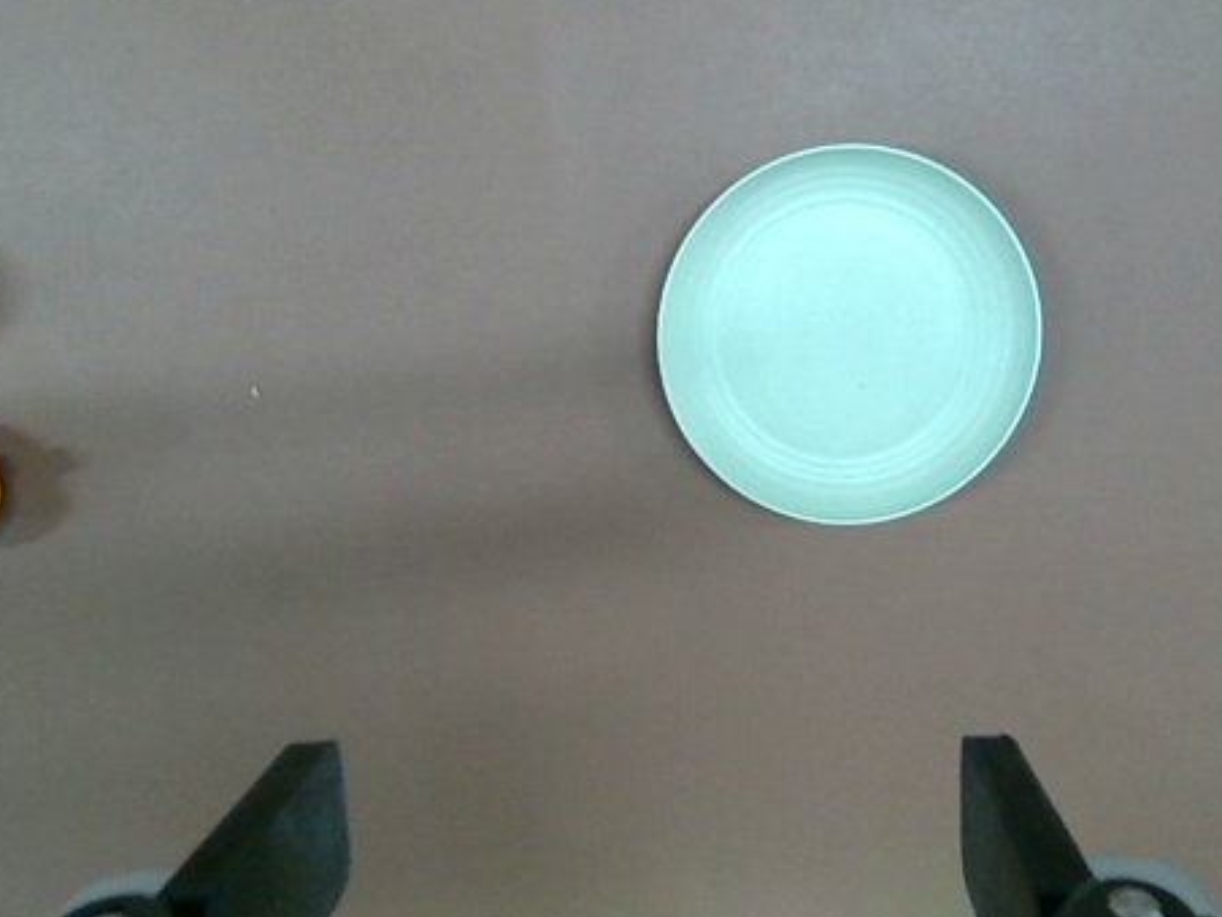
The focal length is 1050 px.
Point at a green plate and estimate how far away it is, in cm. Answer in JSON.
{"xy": [852, 304], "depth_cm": 62.7}
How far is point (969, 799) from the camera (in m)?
0.145
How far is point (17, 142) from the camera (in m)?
0.626
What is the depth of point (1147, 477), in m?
0.648
